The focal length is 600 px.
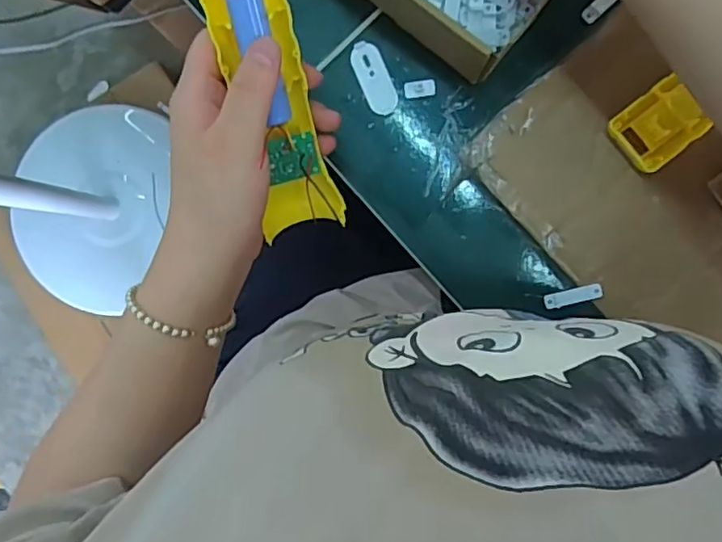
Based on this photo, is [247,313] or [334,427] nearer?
[334,427]

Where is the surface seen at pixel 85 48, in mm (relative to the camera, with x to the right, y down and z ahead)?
(-515, -416, 1119)

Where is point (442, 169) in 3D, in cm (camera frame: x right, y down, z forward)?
(5.5, -6.9, 40.9)

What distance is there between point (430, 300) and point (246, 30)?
239 millimetres

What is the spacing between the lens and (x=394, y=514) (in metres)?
0.184

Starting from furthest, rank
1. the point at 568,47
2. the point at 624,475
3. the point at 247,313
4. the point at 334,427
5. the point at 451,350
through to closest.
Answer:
the point at 247,313
the point at 568,47
the point at 451,350
the point at 334,427
the point at 624,475

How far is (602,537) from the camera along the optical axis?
170 mm

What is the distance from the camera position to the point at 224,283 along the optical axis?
315 millimetres

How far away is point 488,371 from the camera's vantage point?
0.234 m

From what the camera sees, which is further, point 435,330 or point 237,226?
point 237,226

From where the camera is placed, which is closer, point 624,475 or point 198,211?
point 624,475

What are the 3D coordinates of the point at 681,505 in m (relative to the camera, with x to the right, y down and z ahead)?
(0.094, 0.069, 0.177)

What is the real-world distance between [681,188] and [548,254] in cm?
9.3

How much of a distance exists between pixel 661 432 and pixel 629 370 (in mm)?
33

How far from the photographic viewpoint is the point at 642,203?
1.314 ft

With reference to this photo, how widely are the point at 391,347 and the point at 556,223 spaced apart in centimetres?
20.4

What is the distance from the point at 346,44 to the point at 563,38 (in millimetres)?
144

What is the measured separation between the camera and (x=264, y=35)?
0.977 feet

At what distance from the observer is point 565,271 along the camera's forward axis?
407mm

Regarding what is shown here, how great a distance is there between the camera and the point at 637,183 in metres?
0.398

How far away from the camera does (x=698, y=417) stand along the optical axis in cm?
20.7

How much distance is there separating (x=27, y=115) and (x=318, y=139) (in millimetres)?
1045

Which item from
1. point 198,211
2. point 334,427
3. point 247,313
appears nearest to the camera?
point 334,427
